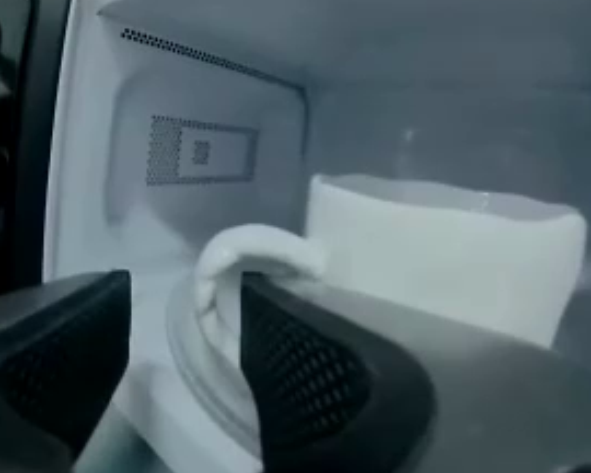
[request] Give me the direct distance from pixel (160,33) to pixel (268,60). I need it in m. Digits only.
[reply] 0.104
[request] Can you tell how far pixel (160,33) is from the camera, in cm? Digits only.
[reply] 17.5
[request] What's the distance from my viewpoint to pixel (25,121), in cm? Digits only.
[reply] 13.3
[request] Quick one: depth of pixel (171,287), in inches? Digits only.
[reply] 9.9
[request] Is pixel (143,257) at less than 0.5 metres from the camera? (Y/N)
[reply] Y
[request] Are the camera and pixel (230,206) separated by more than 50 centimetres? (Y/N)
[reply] N
